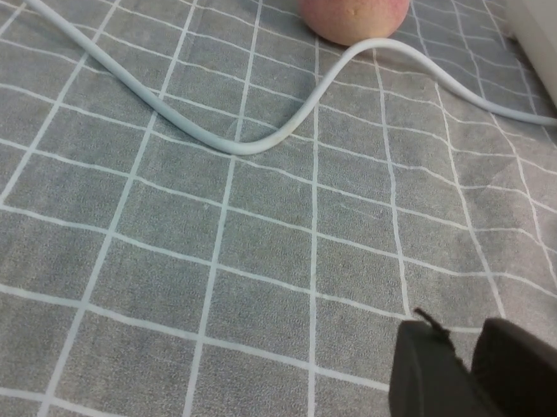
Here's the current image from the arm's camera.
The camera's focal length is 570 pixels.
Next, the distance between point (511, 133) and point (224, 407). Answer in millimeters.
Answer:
Around 320mm, point to point.
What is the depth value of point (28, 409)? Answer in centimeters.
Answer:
Approximately 17.6cm.
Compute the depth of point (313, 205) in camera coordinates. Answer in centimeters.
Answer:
30.8cm, roughly.
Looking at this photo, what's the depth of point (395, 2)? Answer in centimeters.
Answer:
That's 40.2cm.
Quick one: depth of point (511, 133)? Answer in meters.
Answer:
About 0.433m from the camera.
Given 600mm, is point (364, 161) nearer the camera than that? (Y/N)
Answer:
Y
